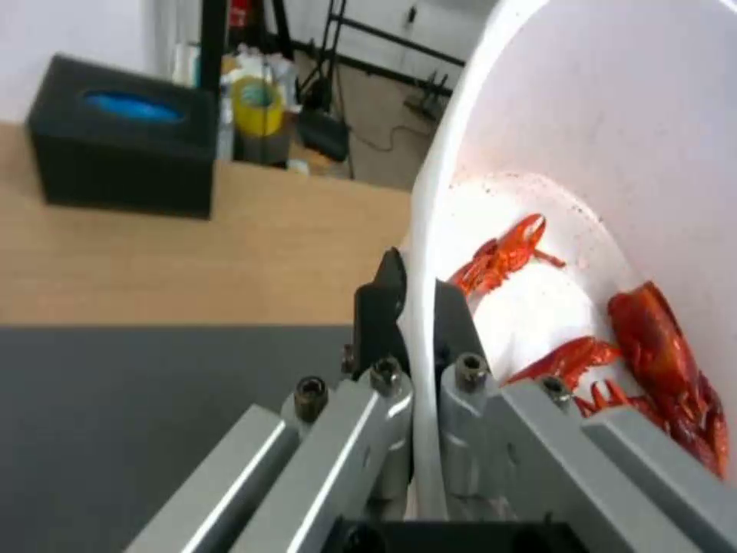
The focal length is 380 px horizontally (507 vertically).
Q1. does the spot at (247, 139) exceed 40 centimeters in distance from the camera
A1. Yes

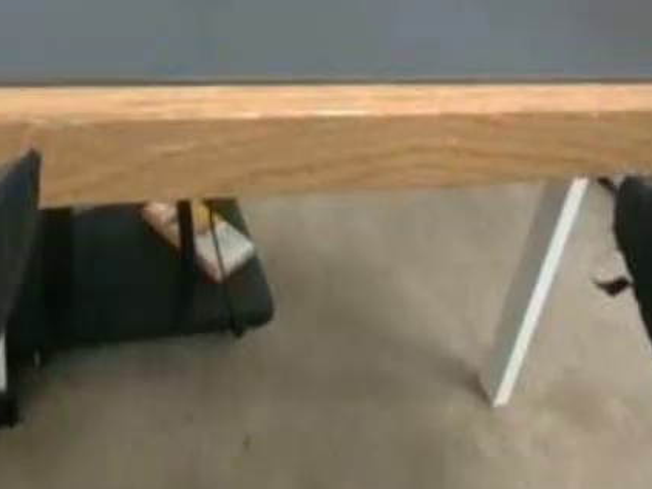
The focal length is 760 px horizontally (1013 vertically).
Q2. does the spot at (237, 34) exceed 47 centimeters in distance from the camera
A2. No

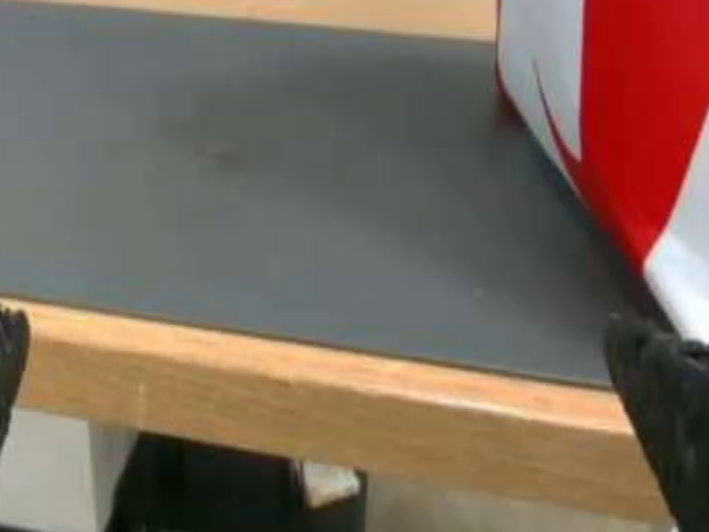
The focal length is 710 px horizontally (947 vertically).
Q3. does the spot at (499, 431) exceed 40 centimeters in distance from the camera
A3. No

